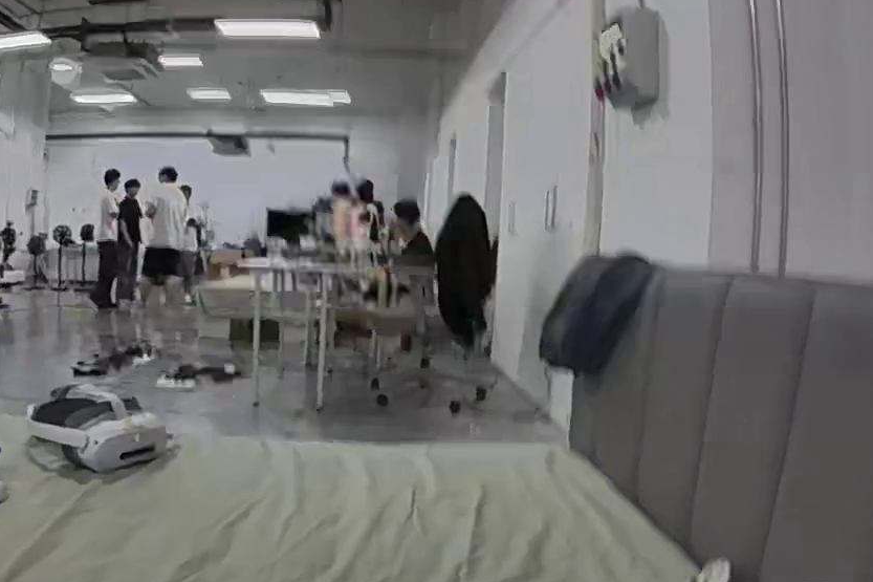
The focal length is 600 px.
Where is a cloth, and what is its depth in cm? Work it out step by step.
Position in the image: (599, 299)
Endpoints: (561, 367), (622, 255)
Apparent span = sqrt((622 - 561)^2 + (367 - 255)^2) = 128 px
True span: about 22.1 cm
Depth = focal length * true span / apparent span = 600 * 22.1 / 128 = 103.6 cm
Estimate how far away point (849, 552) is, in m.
0.413
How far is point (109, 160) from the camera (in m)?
6.020
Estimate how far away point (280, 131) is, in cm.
619.3
